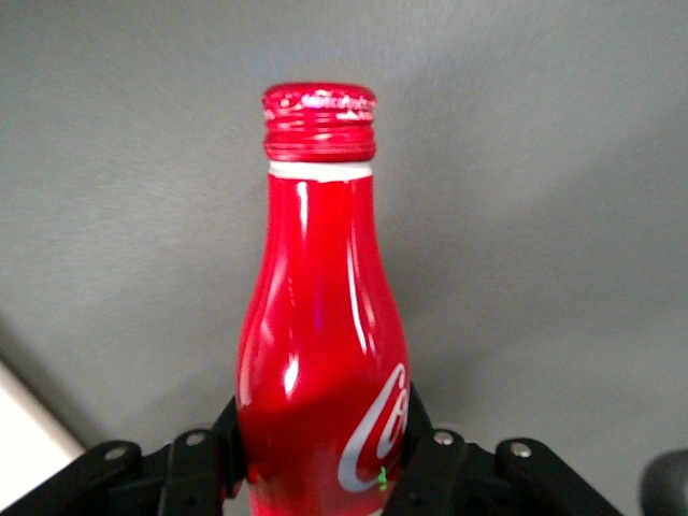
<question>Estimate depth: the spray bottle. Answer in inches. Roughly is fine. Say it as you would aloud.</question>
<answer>Not in frame.</answer>
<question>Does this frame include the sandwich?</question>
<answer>No.</answer>
